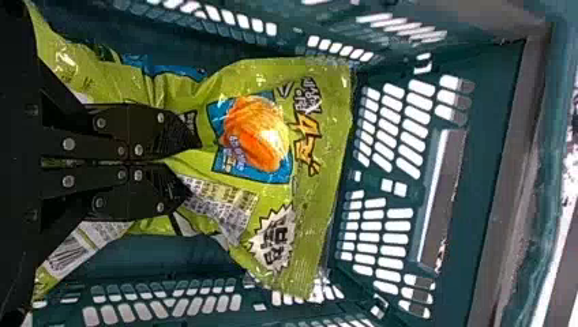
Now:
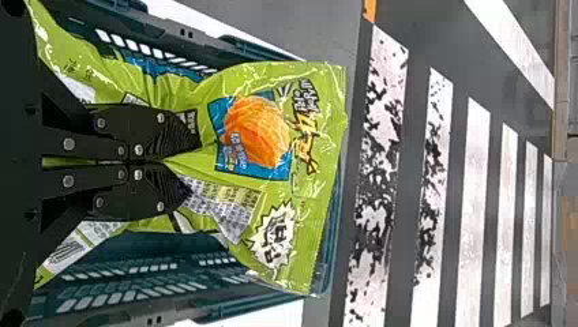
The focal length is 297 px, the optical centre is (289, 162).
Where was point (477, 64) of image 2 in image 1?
out of view
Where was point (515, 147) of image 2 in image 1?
out of view
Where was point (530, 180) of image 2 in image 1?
out of view
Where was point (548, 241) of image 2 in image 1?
out of view
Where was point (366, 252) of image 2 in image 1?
hidden
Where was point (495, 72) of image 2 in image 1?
out of view
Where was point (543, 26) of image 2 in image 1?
out of view
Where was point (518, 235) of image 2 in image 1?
out of view
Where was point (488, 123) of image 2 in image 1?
out of view
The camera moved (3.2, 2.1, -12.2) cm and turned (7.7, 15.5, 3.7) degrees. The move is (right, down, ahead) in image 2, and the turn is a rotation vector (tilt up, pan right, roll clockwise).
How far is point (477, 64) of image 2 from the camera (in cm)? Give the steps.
Match in image 1: out of view, so can't triangulate
Depth: about 283.6 cm
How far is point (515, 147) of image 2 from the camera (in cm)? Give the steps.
Match in image 1: out of view, so can't triangulate
Depth: about 353.0 cm
